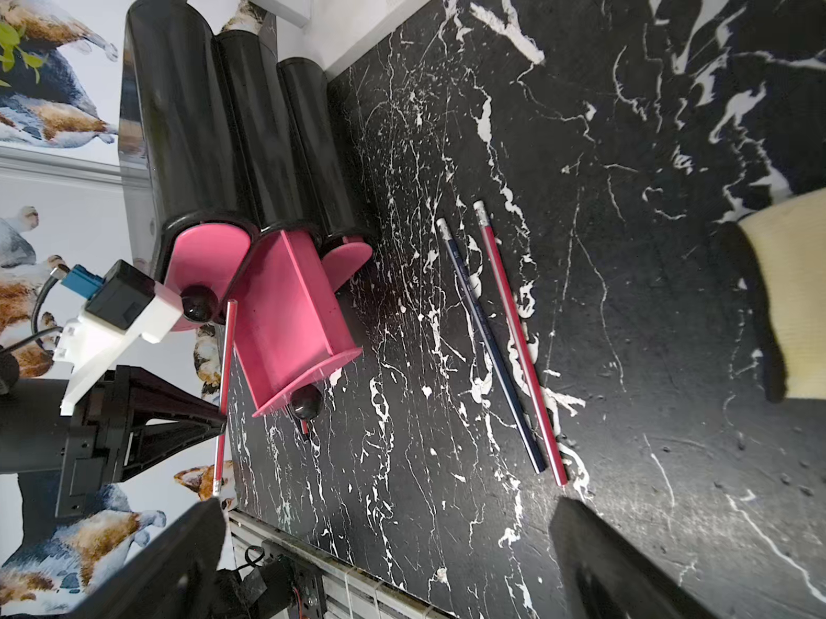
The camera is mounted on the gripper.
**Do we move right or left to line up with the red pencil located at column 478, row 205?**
Right

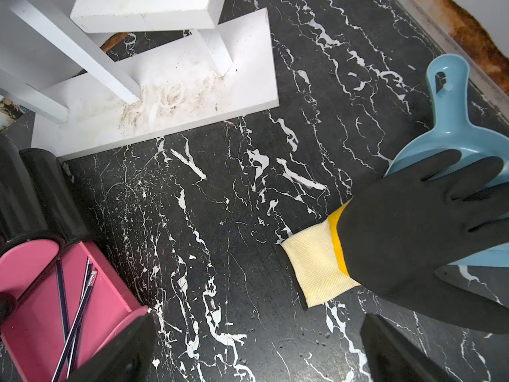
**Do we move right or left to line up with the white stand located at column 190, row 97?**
Left

